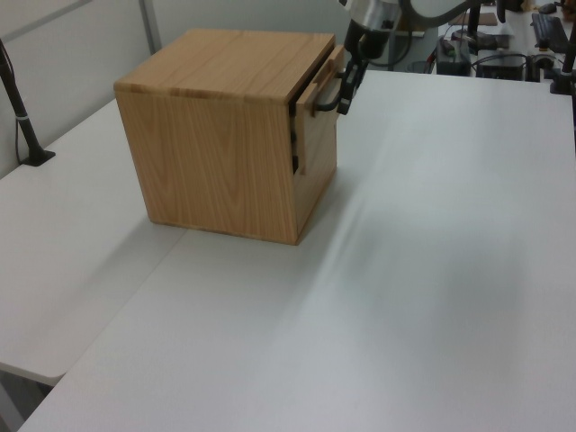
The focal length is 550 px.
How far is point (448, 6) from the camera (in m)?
0.804
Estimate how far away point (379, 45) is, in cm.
97.0
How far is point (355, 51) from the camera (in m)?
0.977
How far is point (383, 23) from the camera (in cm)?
93.5
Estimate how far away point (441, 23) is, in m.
0.832
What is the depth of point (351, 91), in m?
1.008
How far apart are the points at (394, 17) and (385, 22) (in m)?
0.018
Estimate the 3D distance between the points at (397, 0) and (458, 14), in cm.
13.5
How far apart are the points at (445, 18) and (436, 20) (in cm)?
1.5
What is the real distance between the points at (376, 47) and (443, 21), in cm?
16.2
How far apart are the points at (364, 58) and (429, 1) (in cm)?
19.2
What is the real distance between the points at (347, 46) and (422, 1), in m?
0.200
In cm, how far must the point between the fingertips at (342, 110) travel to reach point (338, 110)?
1.0
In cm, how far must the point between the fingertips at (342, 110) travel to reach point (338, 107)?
1.9
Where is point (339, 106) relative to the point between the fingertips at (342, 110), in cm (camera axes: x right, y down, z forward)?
-0.7, -0.3, -1.8
